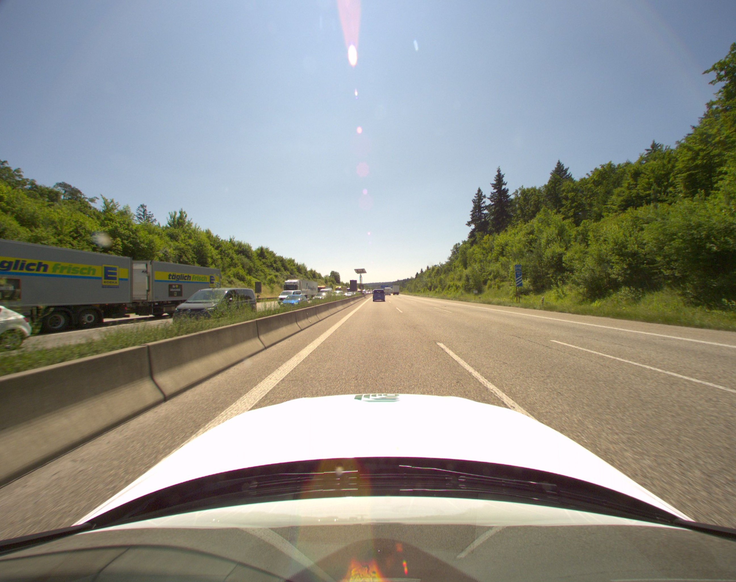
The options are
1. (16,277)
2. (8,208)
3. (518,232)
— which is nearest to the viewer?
(16,277)

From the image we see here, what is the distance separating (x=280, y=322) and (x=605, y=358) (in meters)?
8.74

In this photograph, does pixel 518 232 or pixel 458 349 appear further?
pixel 518 232

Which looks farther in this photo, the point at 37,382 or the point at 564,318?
the point at 564,318

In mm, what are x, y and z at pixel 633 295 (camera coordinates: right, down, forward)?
(16798, 419, 17805)

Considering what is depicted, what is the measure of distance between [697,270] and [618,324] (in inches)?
425

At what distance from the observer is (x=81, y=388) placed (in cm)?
301

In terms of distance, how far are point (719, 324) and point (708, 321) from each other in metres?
0.47

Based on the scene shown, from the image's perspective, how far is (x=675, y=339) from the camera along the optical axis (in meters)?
7.97

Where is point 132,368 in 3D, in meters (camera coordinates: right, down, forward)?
(-3.17, 1.03, 3.62)

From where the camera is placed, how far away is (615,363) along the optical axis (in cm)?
544

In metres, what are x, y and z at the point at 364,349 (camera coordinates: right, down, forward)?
(-0.23, 1.54, 7.21)

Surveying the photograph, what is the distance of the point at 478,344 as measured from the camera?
7625 millimetres

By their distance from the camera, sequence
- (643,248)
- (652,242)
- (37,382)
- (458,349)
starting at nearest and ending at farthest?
(37,382), (458,349), (652,242), (643,248)

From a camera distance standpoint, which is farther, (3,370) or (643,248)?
(643,248)

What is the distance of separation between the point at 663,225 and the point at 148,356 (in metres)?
22.5

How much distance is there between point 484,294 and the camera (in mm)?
42335

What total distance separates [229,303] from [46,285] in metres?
9.99

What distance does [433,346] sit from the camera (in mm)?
7496

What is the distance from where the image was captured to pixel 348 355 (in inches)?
255

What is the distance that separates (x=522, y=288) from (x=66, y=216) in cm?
5160

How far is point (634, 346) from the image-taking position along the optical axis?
707 centimetres

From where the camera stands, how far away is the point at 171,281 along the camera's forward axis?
1902cm
